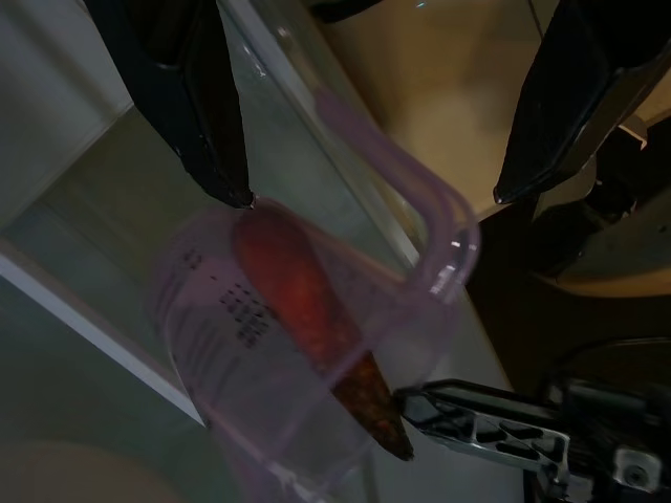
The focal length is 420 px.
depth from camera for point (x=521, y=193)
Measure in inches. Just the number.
3.8

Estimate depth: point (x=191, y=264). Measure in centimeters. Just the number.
15.2

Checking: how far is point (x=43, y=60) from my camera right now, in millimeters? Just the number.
297

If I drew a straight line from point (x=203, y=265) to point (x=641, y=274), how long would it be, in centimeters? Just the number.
35.2

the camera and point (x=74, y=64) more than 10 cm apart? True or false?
True.

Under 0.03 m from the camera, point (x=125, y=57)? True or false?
False.

